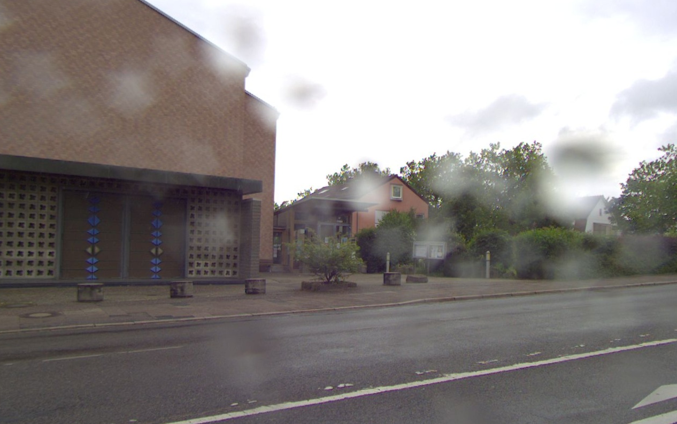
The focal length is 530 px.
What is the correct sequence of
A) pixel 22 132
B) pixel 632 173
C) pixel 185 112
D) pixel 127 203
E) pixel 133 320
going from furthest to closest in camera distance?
1. pixel 632 173
2. pixel 185 112
3. pixel 22 132
4. pixel 127 203
5. pixel 133 320

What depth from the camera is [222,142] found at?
2515 cm

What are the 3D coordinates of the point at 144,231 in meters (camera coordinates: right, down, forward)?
(-7.25, 0.70, 19.52)

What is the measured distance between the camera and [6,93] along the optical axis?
66.5 ft

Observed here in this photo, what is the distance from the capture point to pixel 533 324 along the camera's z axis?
29.7 ft

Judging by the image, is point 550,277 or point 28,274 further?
point 550,277

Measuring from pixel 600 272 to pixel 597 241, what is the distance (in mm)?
1307

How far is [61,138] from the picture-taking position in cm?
2127

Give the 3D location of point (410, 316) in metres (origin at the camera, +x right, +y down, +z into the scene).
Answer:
(1.39, 1.94, 10.11)

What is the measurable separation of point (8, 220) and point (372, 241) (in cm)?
1897

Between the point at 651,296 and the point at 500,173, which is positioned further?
the point at 500,173

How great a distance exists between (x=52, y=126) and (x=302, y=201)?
42.7 feet

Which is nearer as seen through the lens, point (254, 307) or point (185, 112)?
point (254, 307)

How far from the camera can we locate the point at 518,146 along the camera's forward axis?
68544 millimetres

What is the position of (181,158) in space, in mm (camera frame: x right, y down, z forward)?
(-7158, -2328, 24007)

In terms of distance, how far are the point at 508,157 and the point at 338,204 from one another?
4178 cm

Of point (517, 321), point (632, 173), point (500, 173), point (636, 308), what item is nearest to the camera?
point (517, 321)

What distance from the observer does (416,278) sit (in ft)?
65.0

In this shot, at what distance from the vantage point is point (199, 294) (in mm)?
13534

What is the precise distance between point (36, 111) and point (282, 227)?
45.3 ft

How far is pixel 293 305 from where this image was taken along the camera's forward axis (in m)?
12.4

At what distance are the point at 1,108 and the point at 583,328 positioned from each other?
69.8 feet

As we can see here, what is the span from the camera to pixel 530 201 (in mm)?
47921
